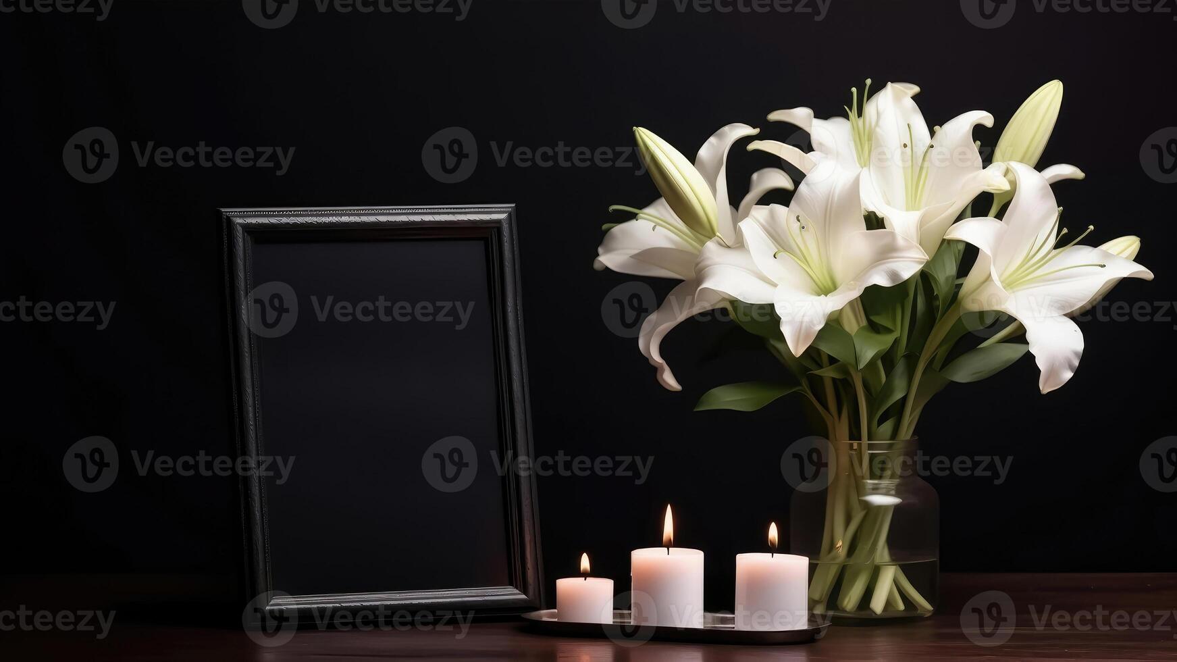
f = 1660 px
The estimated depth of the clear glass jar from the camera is 117 centimetres.
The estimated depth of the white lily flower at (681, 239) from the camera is 121 centimetres.
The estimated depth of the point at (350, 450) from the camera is 120 centimetres.
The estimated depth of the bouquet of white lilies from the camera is 109 centimetres.
